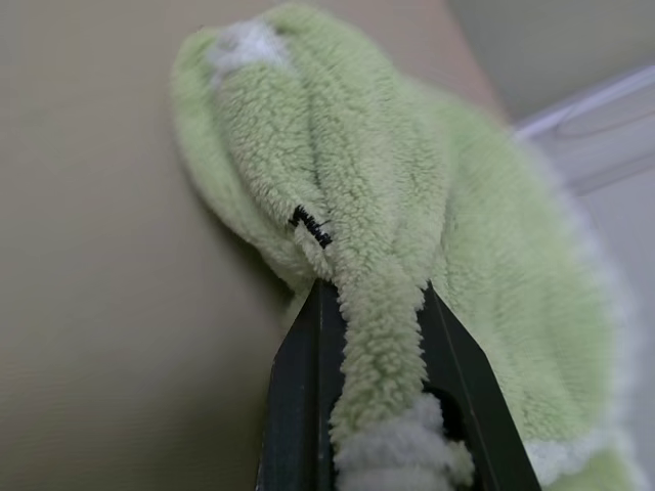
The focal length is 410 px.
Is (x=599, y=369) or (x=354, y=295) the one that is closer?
(x=354, y=295)

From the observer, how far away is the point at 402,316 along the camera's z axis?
0.06 metres

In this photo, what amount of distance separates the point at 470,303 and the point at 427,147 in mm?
40

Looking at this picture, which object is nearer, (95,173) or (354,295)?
(354,295)

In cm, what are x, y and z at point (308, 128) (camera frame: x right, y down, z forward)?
(-0.3, -2.5, 8.7)

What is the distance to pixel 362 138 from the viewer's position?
0.280 ft

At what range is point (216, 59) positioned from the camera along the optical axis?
93mm

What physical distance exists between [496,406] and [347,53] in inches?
3.17

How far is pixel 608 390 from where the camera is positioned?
103 millimetres

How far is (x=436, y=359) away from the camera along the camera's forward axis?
0.06m

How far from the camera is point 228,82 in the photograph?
90 millimetres

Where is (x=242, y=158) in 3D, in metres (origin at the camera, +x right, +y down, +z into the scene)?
(-0.017, -0.019, 0.085)

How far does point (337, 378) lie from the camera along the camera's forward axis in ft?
0.20

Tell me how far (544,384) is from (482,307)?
23 mm

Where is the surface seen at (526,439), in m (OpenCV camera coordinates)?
(0.046, 0.044, 0.090)

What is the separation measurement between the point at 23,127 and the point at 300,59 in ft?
0.21

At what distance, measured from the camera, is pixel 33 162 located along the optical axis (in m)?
0.09

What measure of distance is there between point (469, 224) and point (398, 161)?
30 mm

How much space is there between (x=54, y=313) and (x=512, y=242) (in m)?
0.11

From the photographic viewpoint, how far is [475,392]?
0.198 feet
